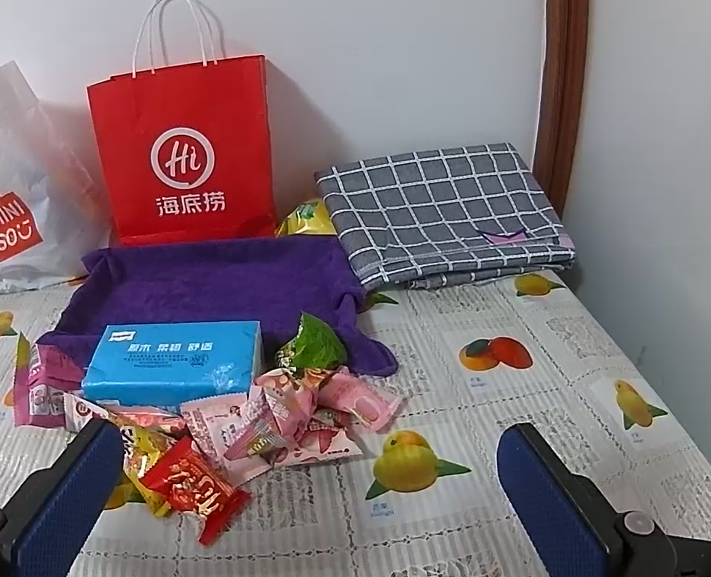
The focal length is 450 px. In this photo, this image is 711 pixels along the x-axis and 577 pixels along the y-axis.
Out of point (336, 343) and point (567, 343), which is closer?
point (336, 343)

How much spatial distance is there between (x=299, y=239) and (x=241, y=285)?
10.0 cm

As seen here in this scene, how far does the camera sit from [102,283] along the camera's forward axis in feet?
1.73

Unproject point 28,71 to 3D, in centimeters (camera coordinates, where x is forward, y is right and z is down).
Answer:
(49.2, -48.6, -33.8)

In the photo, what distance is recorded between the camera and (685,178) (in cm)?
45.8

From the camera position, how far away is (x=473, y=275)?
0.57 meters

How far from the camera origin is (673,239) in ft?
1.63

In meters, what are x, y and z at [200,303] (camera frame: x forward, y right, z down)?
(0.521, -0.186, 0.018)

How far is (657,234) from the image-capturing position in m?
0.53

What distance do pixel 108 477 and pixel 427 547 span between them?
0.849 ft

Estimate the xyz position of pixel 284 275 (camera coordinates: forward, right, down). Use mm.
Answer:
(573, -90, -16)

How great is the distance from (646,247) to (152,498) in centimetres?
66.8

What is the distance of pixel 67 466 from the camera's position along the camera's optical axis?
0.08 meters

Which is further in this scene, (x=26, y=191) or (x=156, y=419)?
(x=26, y=191)

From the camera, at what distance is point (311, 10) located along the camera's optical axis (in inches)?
21.72

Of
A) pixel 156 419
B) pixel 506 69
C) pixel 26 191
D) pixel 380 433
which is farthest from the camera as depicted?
pixel 506 69

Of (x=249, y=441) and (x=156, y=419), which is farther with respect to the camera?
(x=156, y=419)

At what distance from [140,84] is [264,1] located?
0.21 meters

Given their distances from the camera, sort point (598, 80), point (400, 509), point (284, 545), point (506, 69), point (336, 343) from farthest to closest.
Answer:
point (506, 69), point (598, 80), point (336, 343), point (400, 509), point (284, 545)

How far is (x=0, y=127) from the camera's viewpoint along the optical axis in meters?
0.40

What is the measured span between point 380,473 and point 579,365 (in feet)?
0.82

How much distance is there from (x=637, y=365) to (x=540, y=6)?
0.58 meters

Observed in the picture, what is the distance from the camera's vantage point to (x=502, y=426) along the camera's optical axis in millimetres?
377
